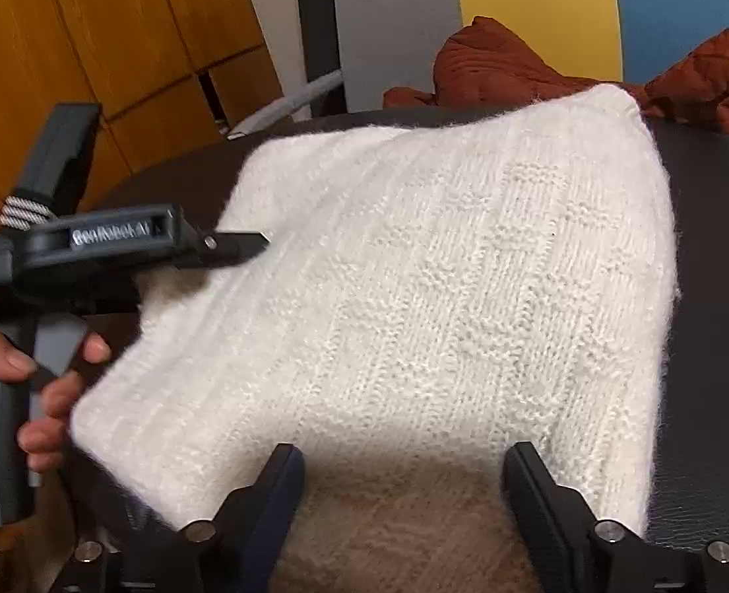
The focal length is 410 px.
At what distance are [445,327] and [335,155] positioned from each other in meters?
0.140

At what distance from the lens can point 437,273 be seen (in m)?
0.138

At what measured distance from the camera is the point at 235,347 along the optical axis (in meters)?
0.164

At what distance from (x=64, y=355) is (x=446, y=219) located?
186 millimetres

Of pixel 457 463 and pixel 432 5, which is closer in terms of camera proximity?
pixel 457 463

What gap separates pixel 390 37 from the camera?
902 mm

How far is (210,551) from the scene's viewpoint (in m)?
0.063

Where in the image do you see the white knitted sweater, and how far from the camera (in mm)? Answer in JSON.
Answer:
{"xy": [437, 304], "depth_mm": 134}

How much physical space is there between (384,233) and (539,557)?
4.85 inches

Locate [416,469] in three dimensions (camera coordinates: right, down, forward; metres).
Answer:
(0.015, 0.053, 0.115)

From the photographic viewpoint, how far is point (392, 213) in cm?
16.0

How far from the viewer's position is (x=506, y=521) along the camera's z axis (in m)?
0.096

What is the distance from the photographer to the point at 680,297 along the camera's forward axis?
168mm

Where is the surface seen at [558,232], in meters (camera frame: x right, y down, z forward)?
(0.066, -0.023, 0.127)

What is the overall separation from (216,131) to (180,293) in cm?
125.8

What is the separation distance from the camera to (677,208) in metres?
0.221

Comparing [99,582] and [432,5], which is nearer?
[99,582]

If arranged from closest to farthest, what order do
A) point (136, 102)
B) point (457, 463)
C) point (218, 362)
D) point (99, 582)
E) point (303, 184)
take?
point (99, 582), point (457, 463), point (218, 362), point (303, 184), point (136, 102)
